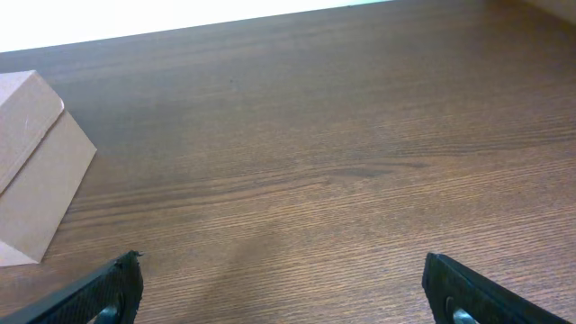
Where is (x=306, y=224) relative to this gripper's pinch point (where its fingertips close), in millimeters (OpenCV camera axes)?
(18, 20, 155)

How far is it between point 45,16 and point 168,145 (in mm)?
406

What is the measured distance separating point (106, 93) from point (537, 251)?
513 mm

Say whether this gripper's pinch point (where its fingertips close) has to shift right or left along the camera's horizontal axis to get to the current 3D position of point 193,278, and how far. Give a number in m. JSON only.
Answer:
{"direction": "left", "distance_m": 0.070}

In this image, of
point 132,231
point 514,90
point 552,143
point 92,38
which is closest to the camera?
point 132,231

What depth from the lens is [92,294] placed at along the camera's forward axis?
0.232ft

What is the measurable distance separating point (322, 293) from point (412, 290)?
0.212ft

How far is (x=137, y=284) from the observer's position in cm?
9.2

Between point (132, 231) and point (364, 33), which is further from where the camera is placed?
point (364, 33)

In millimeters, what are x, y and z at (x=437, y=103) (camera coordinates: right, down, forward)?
(184, -69, 350)

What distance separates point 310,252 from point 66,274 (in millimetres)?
197

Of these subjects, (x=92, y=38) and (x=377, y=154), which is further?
(x=92, y=38)

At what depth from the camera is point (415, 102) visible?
355mm

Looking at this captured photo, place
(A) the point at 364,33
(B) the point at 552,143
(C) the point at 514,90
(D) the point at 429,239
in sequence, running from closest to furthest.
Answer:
1. (D) the point at 429,239
2. (B) the point at 552,143
3. (C) the point at 514,90
4. (A) the point at 364,33

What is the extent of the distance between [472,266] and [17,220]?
34.8 centimetres

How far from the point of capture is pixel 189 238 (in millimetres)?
247

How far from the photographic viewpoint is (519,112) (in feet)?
1.085

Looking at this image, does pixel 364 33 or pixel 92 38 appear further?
pixel 92 38

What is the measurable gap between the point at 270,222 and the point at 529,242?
0.206m

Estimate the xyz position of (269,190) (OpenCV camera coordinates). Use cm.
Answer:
(-1.5, 2.8, 27.6)

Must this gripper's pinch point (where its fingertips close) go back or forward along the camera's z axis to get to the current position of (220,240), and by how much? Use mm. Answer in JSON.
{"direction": "forward", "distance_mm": 149}

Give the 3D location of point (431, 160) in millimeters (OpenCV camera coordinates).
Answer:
(146, 0, 290)

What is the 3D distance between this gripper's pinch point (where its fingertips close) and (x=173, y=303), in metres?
0.158

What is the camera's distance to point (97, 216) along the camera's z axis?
10.54 inches

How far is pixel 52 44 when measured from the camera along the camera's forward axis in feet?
1.748

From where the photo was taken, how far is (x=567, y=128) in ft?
1.015

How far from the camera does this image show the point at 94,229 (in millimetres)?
258
